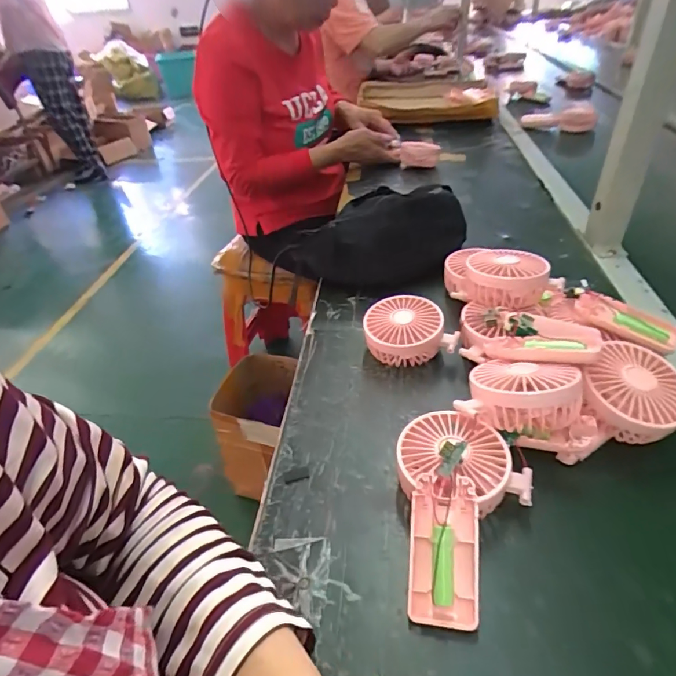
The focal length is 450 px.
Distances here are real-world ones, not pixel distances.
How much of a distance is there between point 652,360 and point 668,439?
0.225 feet

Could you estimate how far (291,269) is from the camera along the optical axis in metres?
1.059

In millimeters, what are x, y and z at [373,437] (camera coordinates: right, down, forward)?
(35, 96, 431)

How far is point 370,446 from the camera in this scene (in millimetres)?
422

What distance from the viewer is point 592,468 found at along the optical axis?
0.385m

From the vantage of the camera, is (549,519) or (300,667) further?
(549,519)

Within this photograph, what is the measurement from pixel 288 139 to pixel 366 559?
0.837 m

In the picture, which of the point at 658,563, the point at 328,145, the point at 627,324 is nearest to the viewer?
the point at 658,563

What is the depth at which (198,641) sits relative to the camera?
252mm

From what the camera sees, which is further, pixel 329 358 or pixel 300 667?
pixel 329 358

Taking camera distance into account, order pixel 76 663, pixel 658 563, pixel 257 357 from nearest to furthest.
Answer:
pixel 76 663 < pixel 658 563 < pixel 257 357

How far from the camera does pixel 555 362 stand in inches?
15.06

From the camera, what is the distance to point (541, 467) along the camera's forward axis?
1.267ft

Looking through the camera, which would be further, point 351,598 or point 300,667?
point 351,598

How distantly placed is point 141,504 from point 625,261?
65.0cm

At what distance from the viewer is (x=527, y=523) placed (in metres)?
0.355

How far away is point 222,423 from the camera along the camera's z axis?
100.1 cm

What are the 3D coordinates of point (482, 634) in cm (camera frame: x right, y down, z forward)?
(9.6, 19.6, 29.8)

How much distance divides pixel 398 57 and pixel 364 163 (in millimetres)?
1006

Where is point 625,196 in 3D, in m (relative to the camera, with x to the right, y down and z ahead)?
(0.404, -0.199, 0.621)

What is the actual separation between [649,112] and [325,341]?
0.496m

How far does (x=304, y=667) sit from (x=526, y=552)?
19.2 centimetres

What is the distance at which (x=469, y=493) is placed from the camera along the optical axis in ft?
1.040
